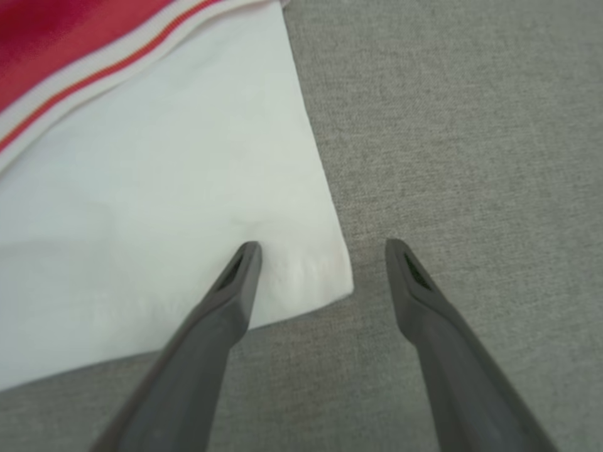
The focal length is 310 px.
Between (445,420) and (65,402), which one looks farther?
(65,402)

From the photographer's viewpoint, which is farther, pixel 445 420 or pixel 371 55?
pixel 371 55

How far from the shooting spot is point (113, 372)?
9.4 cm

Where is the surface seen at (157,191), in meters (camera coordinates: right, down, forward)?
(-0.049, -0.012, 0.106)

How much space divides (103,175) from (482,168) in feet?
0.455

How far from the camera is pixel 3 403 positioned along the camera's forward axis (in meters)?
0.090

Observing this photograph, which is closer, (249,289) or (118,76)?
(249,289)

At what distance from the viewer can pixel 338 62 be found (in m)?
0.124

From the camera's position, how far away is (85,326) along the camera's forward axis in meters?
0.095

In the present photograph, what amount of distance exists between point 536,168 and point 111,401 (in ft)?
0.566

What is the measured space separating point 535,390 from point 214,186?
5.22 inches

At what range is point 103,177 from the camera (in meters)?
0.105

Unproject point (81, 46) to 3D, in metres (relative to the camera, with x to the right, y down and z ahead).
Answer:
(-0.079, -0.065, 0.110)

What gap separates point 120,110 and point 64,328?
75mm

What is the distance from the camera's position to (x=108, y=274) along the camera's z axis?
0.325 ft

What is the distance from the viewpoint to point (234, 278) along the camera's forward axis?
90 millimetres

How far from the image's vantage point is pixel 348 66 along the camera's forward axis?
124mm
